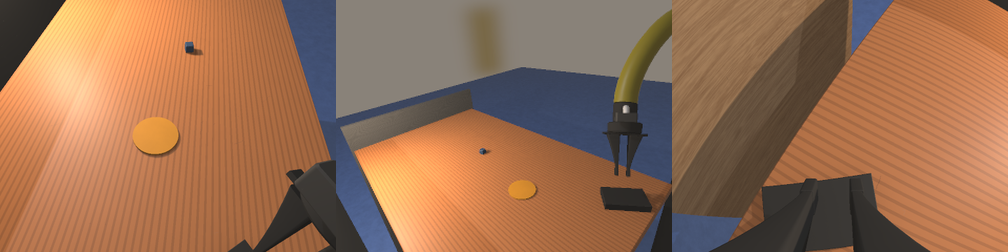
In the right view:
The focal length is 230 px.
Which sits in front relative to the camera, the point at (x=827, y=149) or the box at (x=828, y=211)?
The box at (x=828, y=211)
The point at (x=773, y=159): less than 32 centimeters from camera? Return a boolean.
False
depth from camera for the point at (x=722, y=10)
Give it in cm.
26.8 centimeters
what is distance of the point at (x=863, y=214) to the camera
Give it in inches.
3.6 inches
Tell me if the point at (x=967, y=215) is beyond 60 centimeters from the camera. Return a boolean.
False
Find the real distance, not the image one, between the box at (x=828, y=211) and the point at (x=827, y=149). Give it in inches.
2.9 inches
